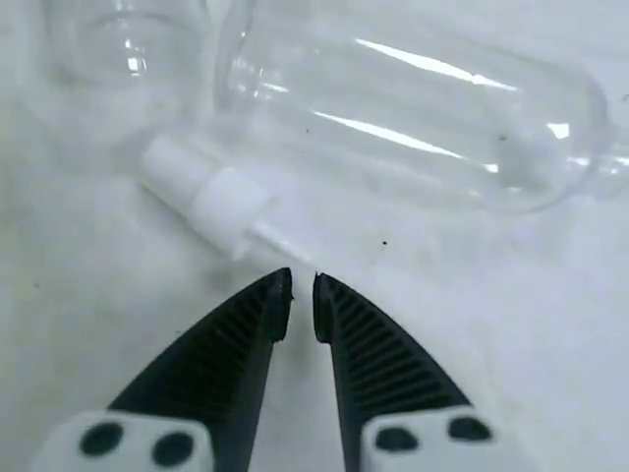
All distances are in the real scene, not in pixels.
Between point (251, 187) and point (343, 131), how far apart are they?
4.0 centimetres

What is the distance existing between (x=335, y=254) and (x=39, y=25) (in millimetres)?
140

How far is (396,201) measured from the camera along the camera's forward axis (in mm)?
161

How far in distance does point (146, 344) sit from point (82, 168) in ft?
0.220

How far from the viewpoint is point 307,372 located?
150mm

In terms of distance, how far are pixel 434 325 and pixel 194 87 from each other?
12.2 centimetres

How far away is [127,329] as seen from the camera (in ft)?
0.498

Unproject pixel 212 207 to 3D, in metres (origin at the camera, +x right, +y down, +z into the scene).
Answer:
(-0.036, -0.009, 0.146)

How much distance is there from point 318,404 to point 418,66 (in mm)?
125

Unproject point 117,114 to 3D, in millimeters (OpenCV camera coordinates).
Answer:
(-75, -44, 162)

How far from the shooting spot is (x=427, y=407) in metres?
0.087

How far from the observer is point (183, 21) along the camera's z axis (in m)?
0.165

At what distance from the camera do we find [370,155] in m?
0.162

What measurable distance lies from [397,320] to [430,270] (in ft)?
0.069

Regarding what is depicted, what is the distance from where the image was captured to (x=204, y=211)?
0.480 feet

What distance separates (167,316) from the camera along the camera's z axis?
0.502 feet

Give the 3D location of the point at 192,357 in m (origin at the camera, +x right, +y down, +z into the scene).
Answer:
(-0.029, 0.027, 0.100)

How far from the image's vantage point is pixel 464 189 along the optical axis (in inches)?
6.34
